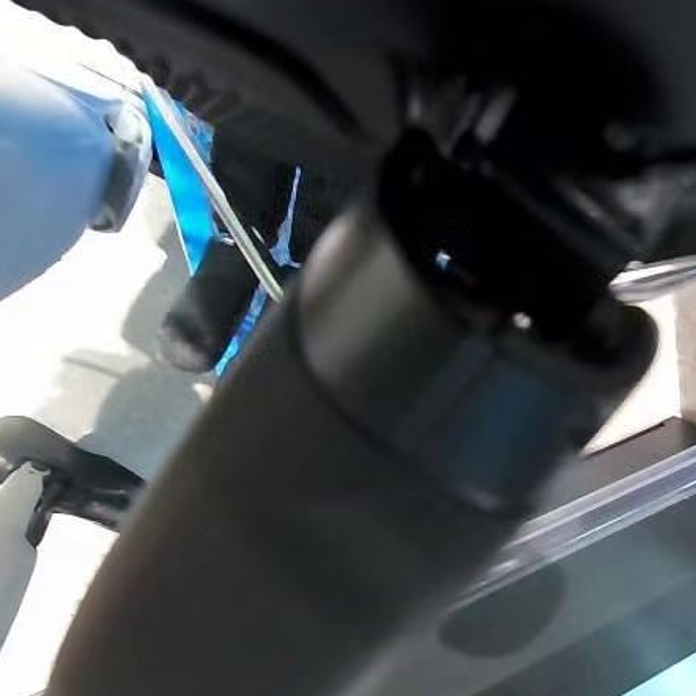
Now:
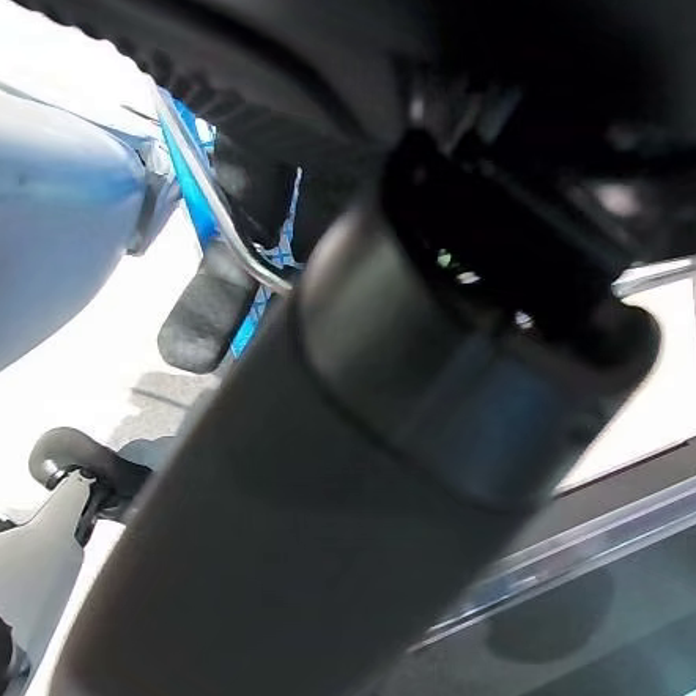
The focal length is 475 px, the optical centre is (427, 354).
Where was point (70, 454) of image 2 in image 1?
[21, 444]
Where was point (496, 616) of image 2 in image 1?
[474, 603]
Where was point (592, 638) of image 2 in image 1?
[573, 619]
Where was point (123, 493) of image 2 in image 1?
[82, 486]
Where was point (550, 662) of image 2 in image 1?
[531, 644]
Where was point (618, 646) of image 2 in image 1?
[597, 626]
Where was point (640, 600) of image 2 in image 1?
[619, 580]
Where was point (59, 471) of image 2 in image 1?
[8, 463]
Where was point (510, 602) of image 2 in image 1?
[488, 588]
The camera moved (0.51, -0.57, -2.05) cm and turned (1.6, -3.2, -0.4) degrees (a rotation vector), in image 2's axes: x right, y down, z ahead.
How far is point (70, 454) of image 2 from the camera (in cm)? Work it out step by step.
Match in image 1: (21, 444)
Lens distortion: small
Corrected for the turn = (21, 444) rotated by (-1.6, 3.2, 0.4) degrees = (62, 451)
Disparity in x = 62 − 70 = -8 px, too small to triangulate
Depth by eye ≈ 49.4 cm
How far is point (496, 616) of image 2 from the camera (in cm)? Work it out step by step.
Match in image 1: (474, 603)
Lens distortion: small
Corrected for the turn = (474, 603) rotated by (-1.6, 3.2, 0.4) degrees = (500, 622)
Disparity in y = 622 − 616 = 6 px, too small to triangulate
Depth by eye ≈ 52.1 cm
